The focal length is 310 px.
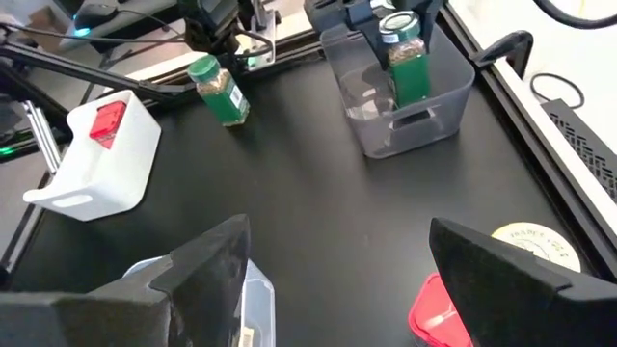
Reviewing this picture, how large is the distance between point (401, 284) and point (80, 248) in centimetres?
46.3

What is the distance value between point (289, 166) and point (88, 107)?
38.4 centimetres

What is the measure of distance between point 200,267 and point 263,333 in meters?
0.250

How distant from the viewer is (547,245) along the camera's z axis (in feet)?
0.618

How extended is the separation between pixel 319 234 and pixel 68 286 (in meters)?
0.364

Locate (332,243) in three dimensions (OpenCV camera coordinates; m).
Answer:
(0.022, 0.076, 0.351)

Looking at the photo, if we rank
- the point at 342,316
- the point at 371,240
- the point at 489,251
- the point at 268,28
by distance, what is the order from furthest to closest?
1. the point at 268,28
2. the point at 371,240
3. the point at 342,316
4. the point at 489,251

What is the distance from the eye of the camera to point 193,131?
0.538 metres

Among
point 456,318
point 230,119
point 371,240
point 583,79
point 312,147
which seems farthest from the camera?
point 583,79

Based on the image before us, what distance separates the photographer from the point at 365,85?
47.1 cm

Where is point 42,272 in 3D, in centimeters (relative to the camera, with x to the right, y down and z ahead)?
(-40.2, 14.4, 46.0)

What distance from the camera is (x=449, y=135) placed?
0.378 meters

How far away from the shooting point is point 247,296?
0.263 metres

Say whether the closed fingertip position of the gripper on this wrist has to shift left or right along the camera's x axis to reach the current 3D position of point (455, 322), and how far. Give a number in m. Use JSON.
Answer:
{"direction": "right", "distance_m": 0.084}

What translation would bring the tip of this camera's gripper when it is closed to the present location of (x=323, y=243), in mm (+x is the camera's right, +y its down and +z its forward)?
(2, 58, 245)

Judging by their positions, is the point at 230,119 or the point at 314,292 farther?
the point at 230,119

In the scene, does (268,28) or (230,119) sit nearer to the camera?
(230,119)

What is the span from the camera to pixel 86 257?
450mm

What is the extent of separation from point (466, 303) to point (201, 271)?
7.1cm

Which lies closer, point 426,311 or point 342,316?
point 426,311

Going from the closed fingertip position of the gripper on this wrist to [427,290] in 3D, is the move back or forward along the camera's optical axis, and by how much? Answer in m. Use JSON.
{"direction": "forward", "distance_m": 0.112}

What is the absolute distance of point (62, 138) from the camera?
616 millimetres

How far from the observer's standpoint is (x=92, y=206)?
1.481ft

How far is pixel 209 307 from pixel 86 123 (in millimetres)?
607

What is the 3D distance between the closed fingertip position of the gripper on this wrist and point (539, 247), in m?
0.153

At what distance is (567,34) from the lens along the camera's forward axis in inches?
59.25

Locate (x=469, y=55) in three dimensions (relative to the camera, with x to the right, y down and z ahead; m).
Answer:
(0.213, -0.163, 0.421)
